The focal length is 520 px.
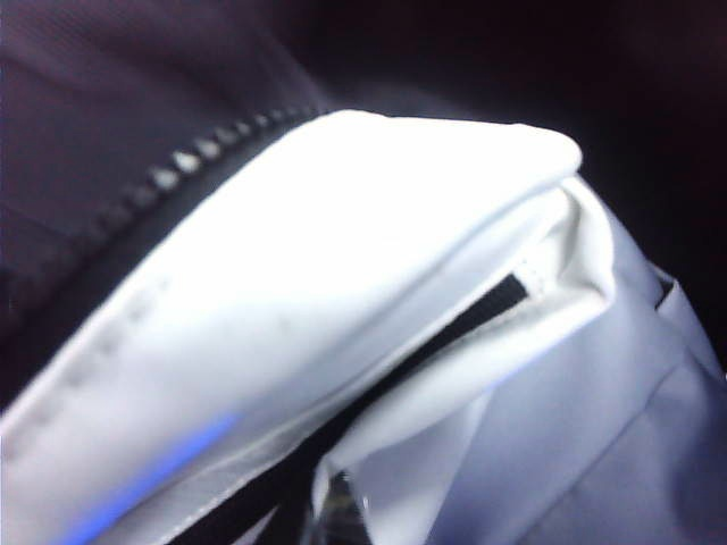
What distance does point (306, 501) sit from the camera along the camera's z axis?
0.09m
